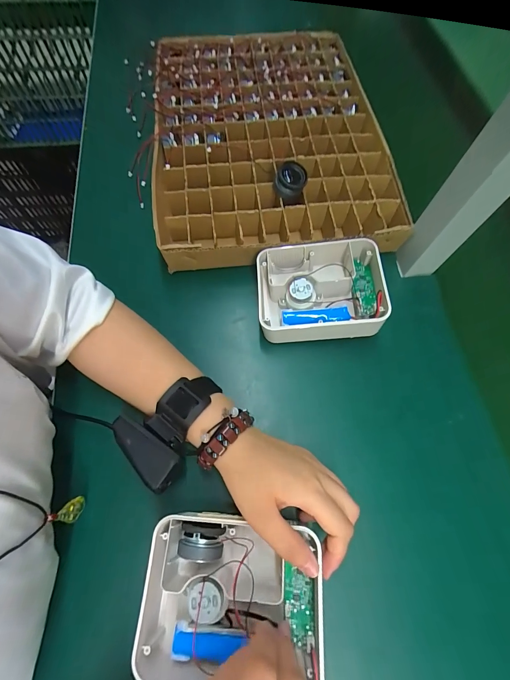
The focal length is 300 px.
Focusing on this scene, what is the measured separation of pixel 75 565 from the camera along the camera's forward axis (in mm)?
291

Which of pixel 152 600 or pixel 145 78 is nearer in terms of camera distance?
pixel 152 600

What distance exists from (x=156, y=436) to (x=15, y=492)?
95 millimetres

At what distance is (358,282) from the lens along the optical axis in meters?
0.330

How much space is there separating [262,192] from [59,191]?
1.025 meters

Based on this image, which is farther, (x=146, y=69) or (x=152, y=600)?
(x=146, y=69)

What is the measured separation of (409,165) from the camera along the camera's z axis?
1041 mm

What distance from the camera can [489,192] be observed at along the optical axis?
0.253m

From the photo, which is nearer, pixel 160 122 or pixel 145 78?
pixel 160 122

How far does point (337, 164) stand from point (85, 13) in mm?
791

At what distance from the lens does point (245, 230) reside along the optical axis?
375 mm

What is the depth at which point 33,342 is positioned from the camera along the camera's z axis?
254mm

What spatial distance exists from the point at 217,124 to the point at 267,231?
0.169 m

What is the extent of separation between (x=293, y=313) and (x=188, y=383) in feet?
0.424

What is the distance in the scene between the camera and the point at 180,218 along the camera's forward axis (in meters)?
0.346

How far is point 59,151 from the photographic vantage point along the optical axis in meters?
0.910

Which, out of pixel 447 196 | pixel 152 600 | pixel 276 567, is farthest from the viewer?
pixel 447 196

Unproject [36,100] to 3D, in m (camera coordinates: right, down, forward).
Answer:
(-0.602, -0.660, 0.833)

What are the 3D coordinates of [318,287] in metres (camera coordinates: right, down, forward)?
(0.069, -0.057, 0.325)

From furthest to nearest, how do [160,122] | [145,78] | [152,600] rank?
1. [145,78]
2. [160,122]
3. [152,600]

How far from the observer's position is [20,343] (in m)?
0.246

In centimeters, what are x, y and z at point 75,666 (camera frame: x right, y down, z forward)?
(-15.1, 27.6, 25.5)

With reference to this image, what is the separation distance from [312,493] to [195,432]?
0.336 ft
